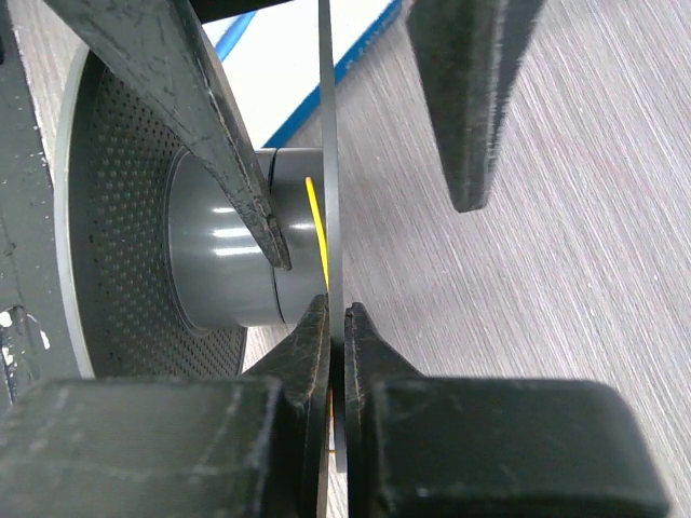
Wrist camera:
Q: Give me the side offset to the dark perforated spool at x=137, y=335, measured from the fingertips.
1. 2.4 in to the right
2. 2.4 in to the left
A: 2
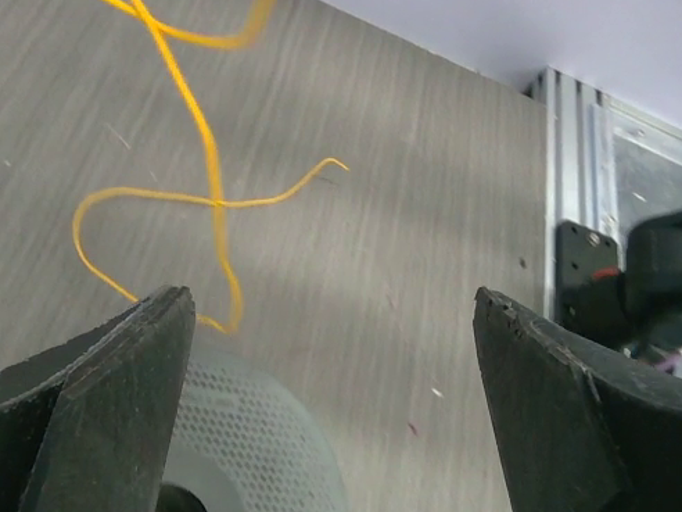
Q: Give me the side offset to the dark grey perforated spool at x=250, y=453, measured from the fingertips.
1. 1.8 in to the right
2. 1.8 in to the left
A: 2
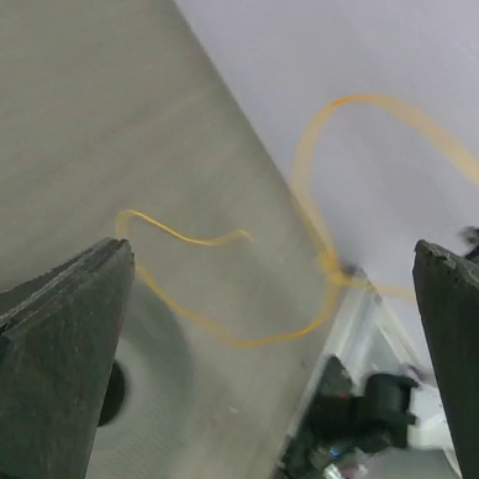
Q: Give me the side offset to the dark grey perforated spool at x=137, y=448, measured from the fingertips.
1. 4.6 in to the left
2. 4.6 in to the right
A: 1
